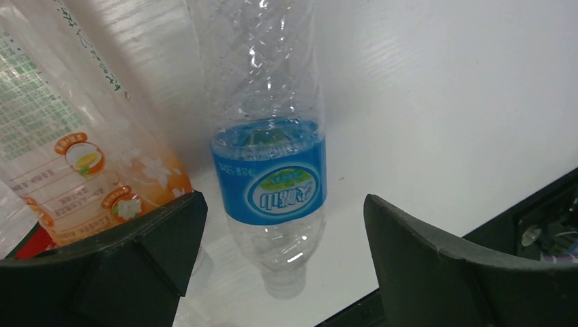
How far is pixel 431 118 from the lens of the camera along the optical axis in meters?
0.242

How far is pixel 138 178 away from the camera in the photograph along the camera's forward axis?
0.404ft

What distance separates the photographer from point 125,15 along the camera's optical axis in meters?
0.149

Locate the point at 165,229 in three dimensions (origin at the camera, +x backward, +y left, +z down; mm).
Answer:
(-104, 45, 22)

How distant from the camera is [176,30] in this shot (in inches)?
6.27

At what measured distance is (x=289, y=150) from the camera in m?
0.148

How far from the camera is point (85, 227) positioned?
0.123 metres

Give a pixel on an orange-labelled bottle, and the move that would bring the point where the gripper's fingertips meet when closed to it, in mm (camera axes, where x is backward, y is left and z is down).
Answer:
(82, 170), offset (35, 78, -15)

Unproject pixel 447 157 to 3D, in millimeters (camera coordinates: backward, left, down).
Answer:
(-267, -140, -9)

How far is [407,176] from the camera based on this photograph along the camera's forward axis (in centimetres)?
26.0

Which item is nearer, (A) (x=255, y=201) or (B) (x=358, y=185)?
(A) (x=255, y=201)

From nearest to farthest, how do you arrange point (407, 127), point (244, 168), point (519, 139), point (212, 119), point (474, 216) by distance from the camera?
1. point (244, 168)
2. point (212, 119)
3. point (407, 127)
4. point (519, 139)
5. point (474, 216)

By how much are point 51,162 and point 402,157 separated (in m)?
0.230

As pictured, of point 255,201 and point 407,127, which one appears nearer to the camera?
point 255,201

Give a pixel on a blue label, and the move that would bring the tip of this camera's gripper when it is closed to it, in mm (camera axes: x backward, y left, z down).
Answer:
[269,177], offset (3, 7, -11)

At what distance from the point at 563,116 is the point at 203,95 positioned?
352 millimetres

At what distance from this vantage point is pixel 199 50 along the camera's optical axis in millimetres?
166

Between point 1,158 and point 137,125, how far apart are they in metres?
0.048

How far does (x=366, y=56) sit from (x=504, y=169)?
0.210m
